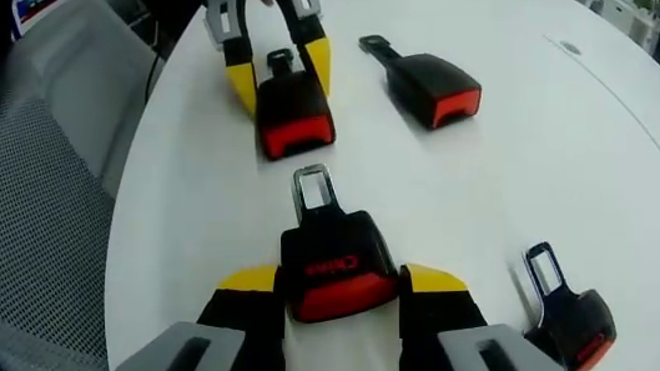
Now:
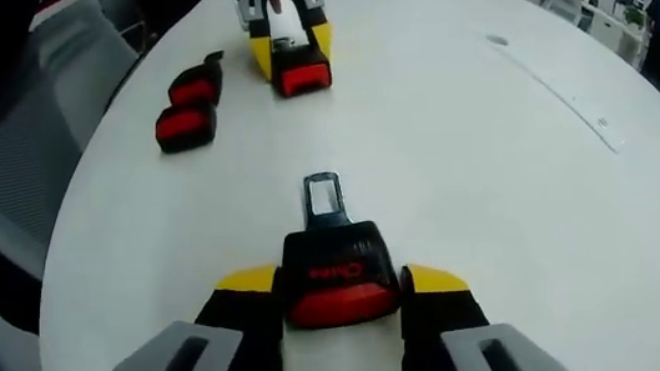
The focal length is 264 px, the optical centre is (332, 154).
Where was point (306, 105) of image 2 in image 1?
[455, 136]
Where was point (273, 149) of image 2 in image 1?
[451, 206]
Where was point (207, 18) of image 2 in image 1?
hidden
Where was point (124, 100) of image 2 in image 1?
[153, 119]
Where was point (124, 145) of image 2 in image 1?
[181, 199]
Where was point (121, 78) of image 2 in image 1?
[139, 85]
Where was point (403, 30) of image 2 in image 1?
[493, 31]
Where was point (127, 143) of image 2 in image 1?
[186, 195]
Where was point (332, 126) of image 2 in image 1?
[498, 167]
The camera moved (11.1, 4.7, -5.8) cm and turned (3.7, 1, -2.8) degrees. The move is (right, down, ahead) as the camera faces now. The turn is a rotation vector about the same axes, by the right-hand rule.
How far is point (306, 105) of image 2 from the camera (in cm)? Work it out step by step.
Same point in image 1: (455, 136)
Lens distortion: too large to triangulate
Estimated depth ≈ 23.8 cm
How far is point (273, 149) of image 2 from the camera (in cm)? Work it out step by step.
Same point in image 1: (451, 206)
Lens distortion: too large to triangulate
Estimated depth ≈ 19.9 cm
